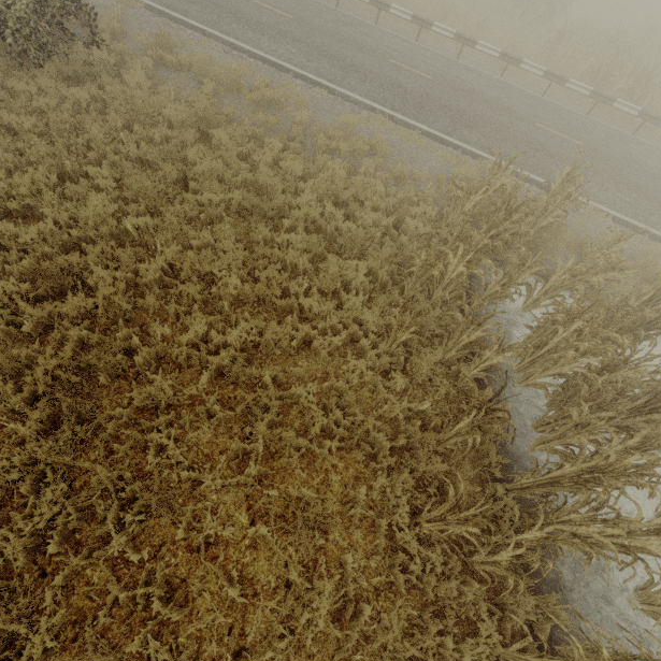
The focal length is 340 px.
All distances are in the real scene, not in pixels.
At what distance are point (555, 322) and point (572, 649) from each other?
15.1 feet

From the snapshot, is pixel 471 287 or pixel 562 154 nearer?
pixel 471 287

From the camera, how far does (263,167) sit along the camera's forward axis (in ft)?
24.9

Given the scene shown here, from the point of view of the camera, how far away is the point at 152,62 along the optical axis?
8949mm

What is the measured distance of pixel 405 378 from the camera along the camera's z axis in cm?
568

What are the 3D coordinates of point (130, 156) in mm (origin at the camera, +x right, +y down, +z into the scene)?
(-4421, -3849, 7527)

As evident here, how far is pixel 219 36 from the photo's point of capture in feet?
36.5

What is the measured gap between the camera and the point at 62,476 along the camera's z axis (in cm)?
413

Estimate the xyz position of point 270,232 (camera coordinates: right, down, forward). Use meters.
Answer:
(-1.18, -1.91, 6.70)

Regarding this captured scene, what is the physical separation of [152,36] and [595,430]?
14820 mm

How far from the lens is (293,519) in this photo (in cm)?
441

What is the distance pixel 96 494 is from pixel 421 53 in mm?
17930

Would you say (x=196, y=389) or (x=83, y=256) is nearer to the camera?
(x=196, y=389)

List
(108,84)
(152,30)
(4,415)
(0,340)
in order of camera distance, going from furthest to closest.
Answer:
(152,30) → (108,84) → (0,340) → (4,415)

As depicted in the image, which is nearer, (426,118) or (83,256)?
(83,256)

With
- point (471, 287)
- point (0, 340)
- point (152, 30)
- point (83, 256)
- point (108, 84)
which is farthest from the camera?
point (152, 30)

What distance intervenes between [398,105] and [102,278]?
10.2 m

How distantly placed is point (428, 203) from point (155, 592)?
8591mm

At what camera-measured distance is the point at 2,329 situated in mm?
4690

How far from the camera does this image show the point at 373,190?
8.64 m

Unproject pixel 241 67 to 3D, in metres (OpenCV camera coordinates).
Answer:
(-2.76, -8.14, 10.55)

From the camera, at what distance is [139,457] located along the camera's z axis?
4.41m

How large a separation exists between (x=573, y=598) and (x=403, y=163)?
9.54 meters
